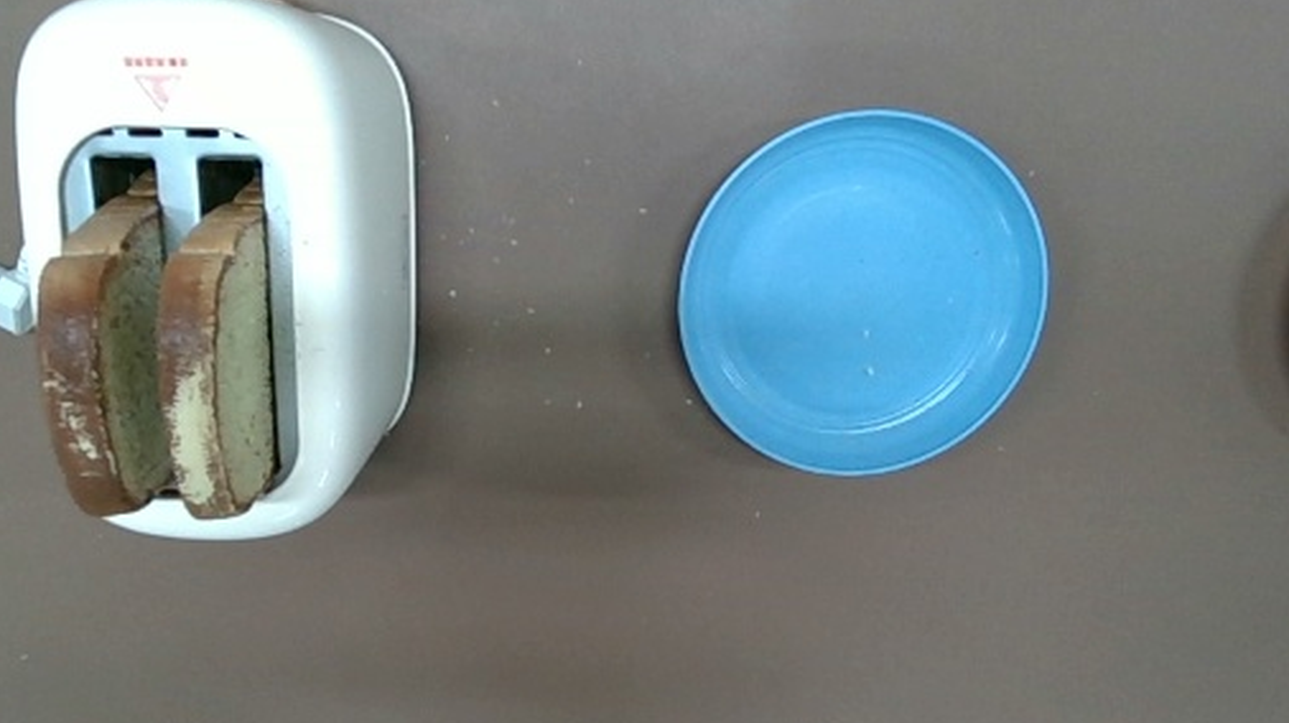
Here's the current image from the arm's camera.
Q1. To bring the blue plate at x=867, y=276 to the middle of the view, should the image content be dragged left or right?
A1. left

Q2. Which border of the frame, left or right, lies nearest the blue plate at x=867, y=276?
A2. right

